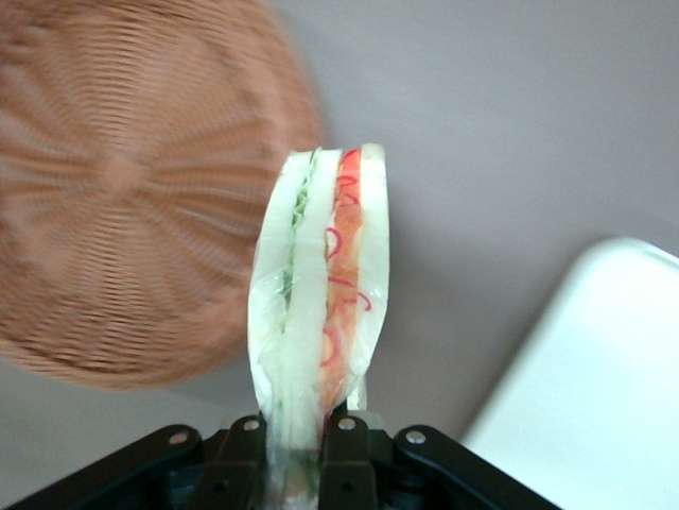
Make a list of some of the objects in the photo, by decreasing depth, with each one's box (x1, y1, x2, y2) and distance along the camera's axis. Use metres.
1. white plastic tray: [464, 239, 679, 510]; 0.304 m
2. brown wicker basket: [0, 0, 321, 390]; 0.287 m

